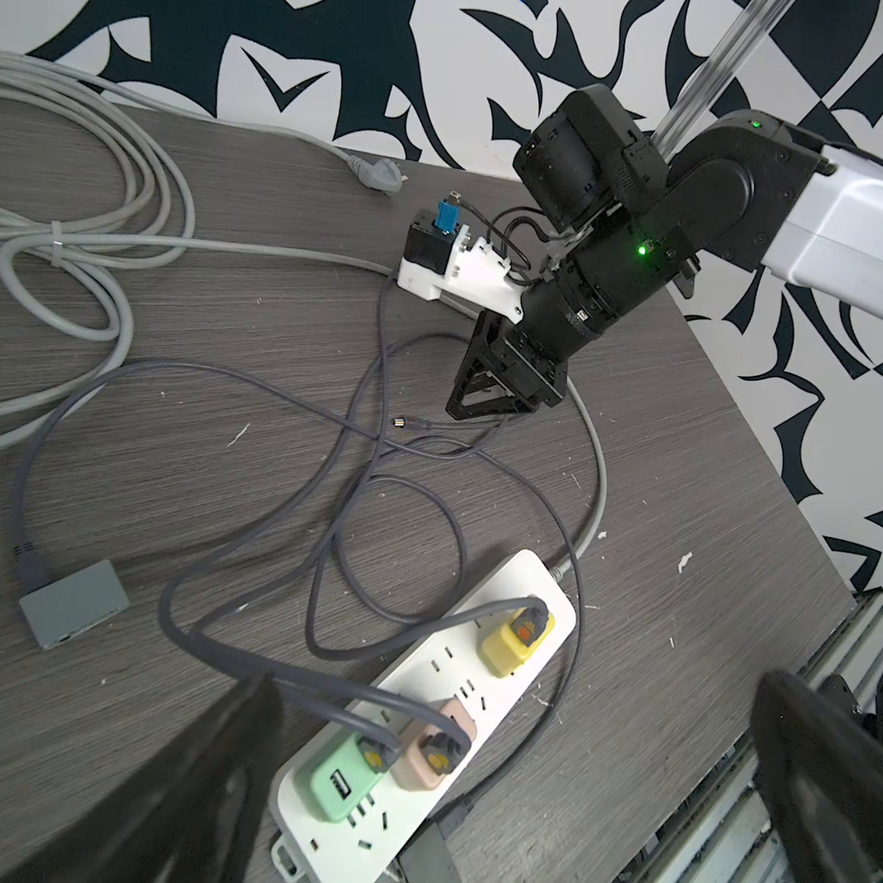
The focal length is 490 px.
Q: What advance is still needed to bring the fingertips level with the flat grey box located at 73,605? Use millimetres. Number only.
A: 133
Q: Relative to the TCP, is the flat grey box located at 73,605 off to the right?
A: No
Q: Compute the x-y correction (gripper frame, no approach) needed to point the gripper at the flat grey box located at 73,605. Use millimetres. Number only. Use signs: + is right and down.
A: [-235, 113]
